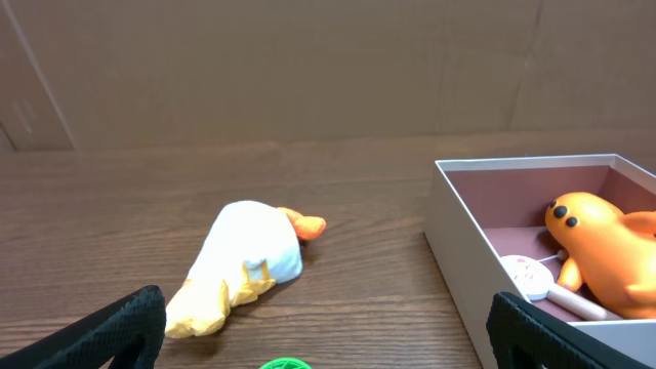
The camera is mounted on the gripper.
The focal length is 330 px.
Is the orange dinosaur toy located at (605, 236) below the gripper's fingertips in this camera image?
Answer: no
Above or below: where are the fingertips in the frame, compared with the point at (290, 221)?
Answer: below
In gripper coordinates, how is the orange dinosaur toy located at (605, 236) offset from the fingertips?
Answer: 23.9 centimeters right; 9.2 centimeters down; 16.6 centimeters forward
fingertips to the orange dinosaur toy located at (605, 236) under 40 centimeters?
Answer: yes
